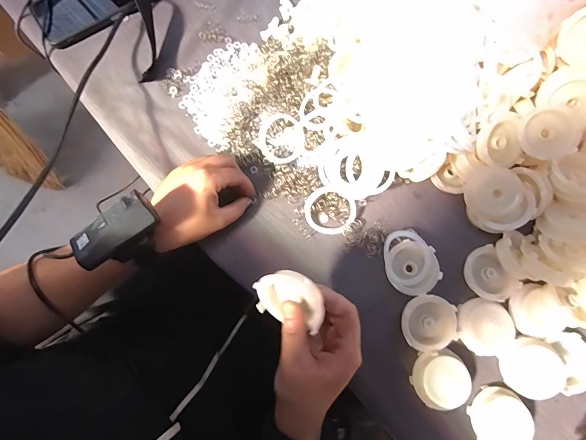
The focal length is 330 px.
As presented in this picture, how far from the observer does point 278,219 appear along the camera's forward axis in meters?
0.37

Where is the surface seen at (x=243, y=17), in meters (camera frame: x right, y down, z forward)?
(-0.065, -0.266, 0.438)

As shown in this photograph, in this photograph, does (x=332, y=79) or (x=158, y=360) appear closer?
(x=332, y=79)

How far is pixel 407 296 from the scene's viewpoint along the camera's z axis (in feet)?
1.11

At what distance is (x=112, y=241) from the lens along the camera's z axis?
0.27m

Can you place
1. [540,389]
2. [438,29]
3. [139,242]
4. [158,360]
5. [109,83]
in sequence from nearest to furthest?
[139,242] → [540,389] → [438,29] → [109,83] → [158,360]

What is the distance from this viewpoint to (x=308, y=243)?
36.1cm

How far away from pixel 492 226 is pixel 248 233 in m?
0.26

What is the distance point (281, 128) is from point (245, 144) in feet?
0.15

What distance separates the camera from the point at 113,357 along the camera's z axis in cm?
40.8

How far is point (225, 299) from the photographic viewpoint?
20.52 inches

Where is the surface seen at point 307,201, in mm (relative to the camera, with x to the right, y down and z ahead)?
(16, -20, 354)

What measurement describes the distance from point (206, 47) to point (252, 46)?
0.06m

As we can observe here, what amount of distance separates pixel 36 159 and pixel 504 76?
113.9cm

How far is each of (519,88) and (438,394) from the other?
32.9cm

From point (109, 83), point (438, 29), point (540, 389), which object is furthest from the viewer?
point (109, 83)

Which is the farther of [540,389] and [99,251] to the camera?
[540,389]

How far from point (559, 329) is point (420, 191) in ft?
0.62

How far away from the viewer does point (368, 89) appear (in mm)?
376

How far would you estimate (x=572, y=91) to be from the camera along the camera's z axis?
1.104 feet

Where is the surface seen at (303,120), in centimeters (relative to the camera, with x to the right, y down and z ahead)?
(1.2, -11.2, 37.4)

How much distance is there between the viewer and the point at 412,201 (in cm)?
37.6
